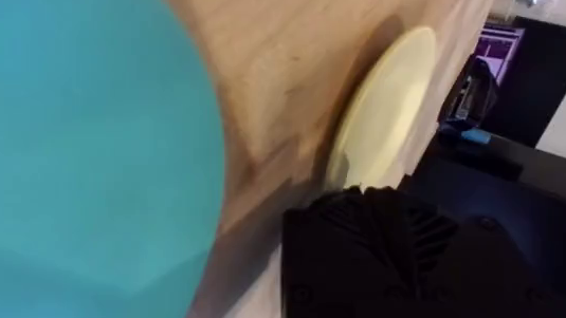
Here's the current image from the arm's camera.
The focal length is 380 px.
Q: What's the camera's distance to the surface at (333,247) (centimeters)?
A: Around 14.6 cm.
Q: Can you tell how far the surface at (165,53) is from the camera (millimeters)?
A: Around 62 mm.
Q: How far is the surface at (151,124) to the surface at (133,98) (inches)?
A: Around 0.3 in.
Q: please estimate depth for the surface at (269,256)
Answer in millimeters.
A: Around 170 mm.
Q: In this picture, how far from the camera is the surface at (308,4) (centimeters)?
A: Around 11.4 cm.
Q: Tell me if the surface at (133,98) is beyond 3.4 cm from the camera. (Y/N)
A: Y.
